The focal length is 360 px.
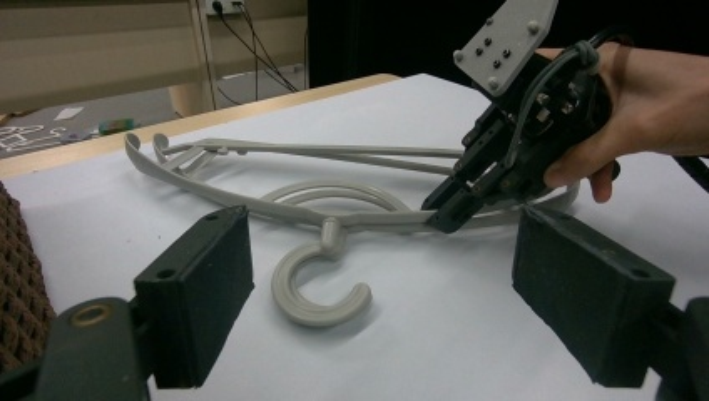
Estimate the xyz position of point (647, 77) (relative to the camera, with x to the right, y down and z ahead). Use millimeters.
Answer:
(176, -73, 214)

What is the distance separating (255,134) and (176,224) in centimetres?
17.8

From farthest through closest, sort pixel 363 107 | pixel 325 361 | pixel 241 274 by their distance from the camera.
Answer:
pixel 363 107 > pixel 325 361 > pixel 241 274

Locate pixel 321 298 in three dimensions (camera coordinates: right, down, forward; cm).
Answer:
(-2.1, 6.6, 24.1)

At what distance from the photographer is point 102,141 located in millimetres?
454

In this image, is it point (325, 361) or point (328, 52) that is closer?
point (325, 361)

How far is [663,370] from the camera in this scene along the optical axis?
6.4 cm

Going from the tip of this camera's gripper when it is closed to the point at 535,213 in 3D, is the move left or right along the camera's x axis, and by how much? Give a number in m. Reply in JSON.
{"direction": "right", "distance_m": 0.037}

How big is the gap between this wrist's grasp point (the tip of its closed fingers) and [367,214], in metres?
0.166

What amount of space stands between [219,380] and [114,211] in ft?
0.633

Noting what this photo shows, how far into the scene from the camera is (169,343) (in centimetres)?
6.7

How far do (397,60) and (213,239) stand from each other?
4.681 feet

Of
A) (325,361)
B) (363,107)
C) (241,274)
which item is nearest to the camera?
(241,274)

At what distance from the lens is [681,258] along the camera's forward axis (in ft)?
0.950

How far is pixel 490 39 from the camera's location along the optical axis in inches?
8.85

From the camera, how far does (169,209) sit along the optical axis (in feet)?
1.020

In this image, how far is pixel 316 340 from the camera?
21.5 cm

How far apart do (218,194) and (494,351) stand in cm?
24.2

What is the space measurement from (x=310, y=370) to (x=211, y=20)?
65.97 inches

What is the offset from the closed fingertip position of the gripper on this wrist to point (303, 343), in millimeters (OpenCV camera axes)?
(-40, 78, 101)

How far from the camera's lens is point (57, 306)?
225 mm

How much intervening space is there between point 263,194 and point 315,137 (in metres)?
0.131

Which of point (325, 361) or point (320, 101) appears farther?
point (320, 101)

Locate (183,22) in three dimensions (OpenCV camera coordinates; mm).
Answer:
(-695, -725, 1469)

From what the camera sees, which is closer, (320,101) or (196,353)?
(196,353)

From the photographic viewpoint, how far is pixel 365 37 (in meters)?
1.437

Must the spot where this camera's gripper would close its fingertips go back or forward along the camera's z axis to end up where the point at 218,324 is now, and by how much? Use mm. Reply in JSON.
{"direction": "back", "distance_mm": 34}
